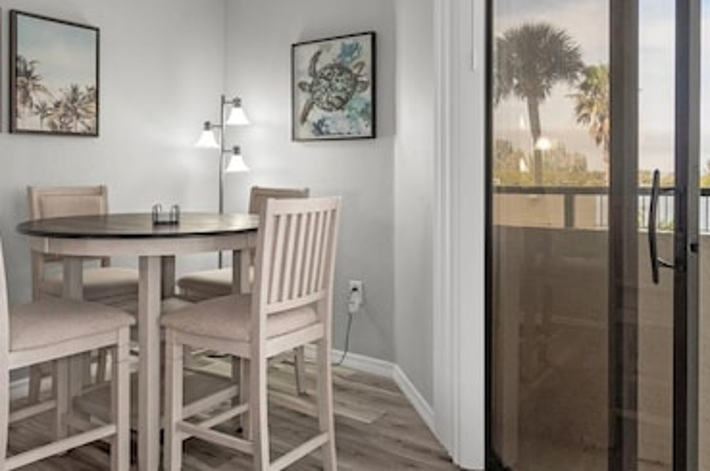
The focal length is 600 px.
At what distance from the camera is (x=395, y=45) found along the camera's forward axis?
313 cm

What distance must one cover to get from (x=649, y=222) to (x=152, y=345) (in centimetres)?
168

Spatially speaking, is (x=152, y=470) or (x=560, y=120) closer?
(x=560, y=120)

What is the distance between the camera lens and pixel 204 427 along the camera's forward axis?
224 cm

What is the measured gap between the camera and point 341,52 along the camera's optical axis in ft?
11.0

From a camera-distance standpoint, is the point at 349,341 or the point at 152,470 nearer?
the point at 152,470

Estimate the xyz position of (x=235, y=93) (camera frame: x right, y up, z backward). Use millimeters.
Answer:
(-792, 955, -3939)

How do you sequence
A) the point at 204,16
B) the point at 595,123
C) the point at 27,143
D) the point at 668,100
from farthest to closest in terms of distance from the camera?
the point at 204,16 → the point at 27,143 → the point at 595,123 → the point at 668,100

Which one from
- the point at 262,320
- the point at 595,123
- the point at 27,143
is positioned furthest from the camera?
the point at 27,143

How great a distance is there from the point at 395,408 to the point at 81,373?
1415 mm

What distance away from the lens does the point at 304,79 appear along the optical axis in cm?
354

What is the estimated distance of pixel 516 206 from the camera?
201cm

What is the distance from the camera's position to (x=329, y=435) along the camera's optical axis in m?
2.22

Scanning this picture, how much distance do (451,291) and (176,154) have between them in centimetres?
220

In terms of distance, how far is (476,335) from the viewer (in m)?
2.25

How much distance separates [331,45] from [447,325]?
1867 mm

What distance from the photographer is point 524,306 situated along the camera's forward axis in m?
1.98

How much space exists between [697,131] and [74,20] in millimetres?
3111

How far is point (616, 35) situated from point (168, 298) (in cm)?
236

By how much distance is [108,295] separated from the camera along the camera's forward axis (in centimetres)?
283

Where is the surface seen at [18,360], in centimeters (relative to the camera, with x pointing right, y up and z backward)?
(-102, -37, -185)

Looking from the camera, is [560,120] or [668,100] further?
[560,120]

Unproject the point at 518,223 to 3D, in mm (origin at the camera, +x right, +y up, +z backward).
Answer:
(554, 42, -2001)
